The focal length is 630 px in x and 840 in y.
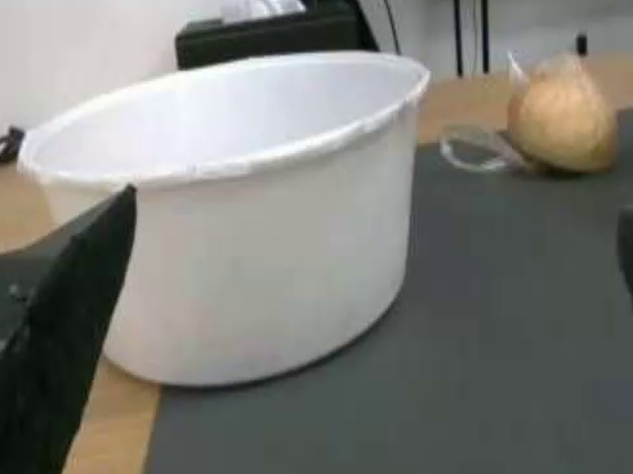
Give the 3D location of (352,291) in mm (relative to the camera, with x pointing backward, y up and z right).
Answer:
(-308, -20, 18)

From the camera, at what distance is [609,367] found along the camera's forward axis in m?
0.283

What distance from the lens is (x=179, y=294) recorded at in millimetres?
283

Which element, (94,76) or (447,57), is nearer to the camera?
(94,76)

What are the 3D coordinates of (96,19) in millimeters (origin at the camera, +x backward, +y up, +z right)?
(-787, 205, -276)

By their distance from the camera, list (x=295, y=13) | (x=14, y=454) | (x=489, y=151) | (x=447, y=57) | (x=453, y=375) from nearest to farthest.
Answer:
(x=14, y=454)
(x=453, y=375)
(x=489, y=151)
(x=295, y=13)
(x=447, y=57)

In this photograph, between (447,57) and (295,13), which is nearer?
(295,13)

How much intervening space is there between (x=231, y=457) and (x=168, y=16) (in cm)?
61.3

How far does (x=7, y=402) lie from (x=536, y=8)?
332.8cm

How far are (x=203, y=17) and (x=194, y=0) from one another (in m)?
0.019

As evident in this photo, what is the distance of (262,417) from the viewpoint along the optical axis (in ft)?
0.941

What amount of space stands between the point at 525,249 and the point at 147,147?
25.7cm

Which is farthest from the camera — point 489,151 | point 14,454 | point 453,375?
point 489,151

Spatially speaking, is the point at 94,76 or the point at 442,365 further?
the point at 94,76

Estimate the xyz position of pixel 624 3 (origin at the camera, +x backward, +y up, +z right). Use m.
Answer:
(-3.127, 0.891, 1.566)

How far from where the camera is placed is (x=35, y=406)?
8.9cm

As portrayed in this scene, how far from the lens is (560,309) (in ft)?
1.073

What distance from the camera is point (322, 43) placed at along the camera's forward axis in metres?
0.691

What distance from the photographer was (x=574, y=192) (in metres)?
0.448

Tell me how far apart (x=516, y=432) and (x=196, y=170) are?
6.08 inches

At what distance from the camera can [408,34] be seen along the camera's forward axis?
3.041m

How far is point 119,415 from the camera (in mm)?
310
